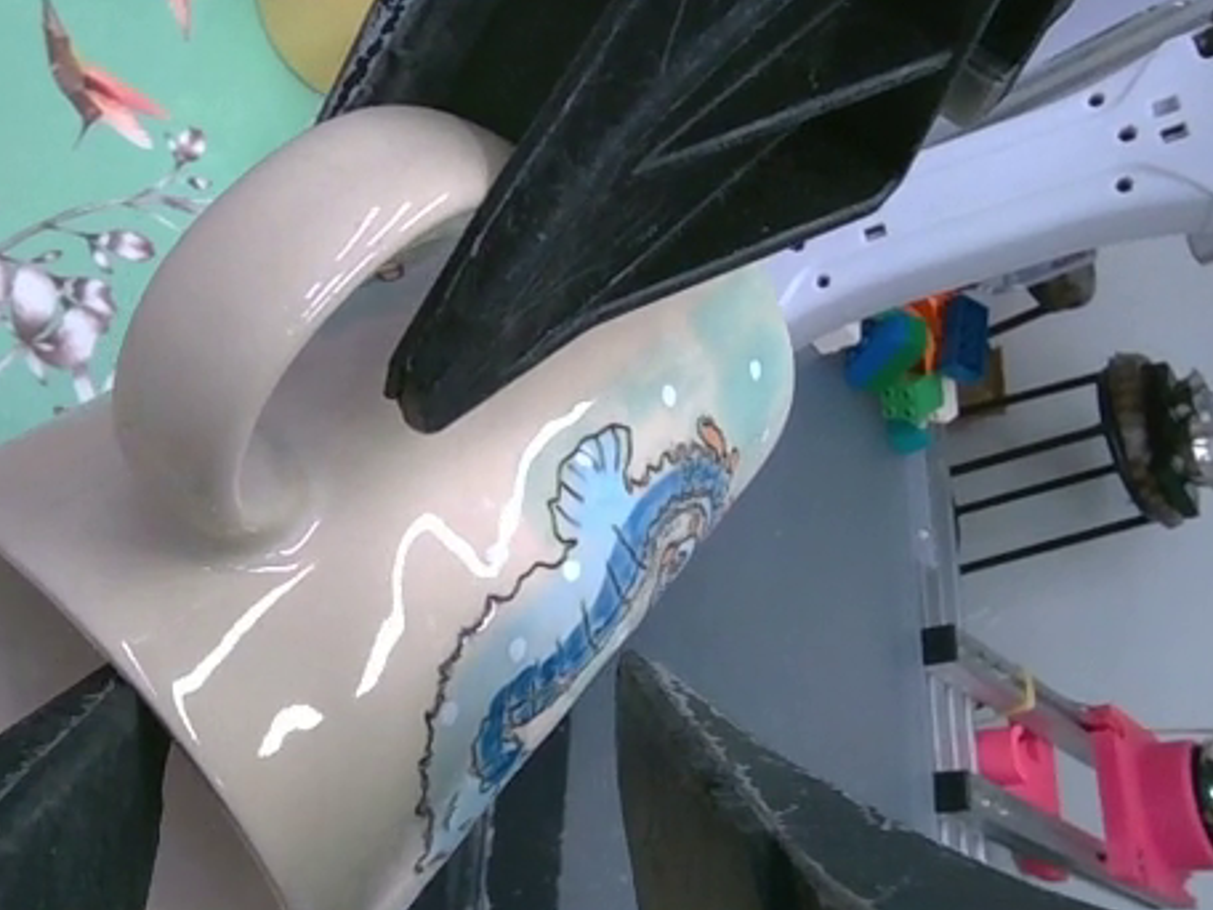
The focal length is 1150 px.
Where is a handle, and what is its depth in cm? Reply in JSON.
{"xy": [384, 171], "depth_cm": 11.7}
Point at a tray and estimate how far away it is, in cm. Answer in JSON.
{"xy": [41, 89], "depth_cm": 44.9}
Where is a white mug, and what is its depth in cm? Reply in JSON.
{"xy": [363, 589], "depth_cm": 13.4}
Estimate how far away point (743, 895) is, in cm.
8.3
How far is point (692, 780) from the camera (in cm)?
10.0
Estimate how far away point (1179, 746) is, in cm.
97.6
